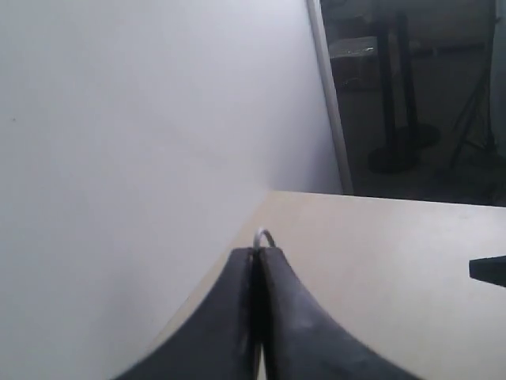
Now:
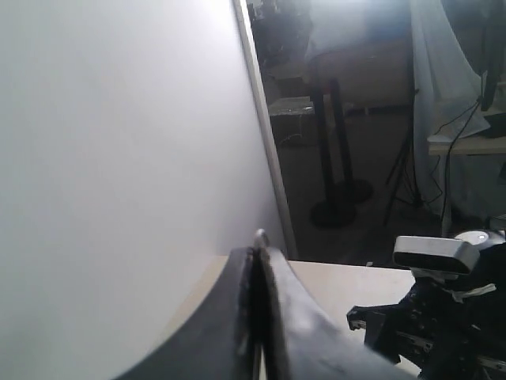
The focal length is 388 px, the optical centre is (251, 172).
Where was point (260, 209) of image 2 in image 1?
[316, 148]
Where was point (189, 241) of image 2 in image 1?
[244, 174]
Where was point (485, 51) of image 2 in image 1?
out of view
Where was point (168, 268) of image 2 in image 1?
[223, 199]
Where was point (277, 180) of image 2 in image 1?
[334, 119]
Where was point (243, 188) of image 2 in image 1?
[298, 125]
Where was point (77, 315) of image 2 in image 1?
[138, 234]
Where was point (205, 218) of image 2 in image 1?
[260, 152]
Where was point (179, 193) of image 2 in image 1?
[233, 125]
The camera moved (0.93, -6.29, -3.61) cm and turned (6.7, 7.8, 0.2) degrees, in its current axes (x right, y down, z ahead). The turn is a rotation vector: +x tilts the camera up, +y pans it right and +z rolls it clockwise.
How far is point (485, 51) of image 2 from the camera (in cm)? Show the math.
Same point in image 1: out of view, so can't triangulate
Estimated depth ≈ 184.1 cm
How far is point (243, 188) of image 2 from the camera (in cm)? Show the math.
Same point in image 1: (298, 125)
Lens distortion: small
Corrected for the turn = (298, 125) rotated by (-6.7, -7.8, -0.2) degrees = (245, 171)
Disparity in y = 171 − 188 = -17 px
Pixels from centre = 171 − 172 = -1 px
Depth = (focal length × move down − pixels from centre × move ahead) ÷ disparity = (388 × (-6.29) − (-1) × (-3.61)) ÷ (-17) = (-2440.52 − 3.61) ÷ (-17) = -2444.13 ÷ (-17) = 143.8 cm
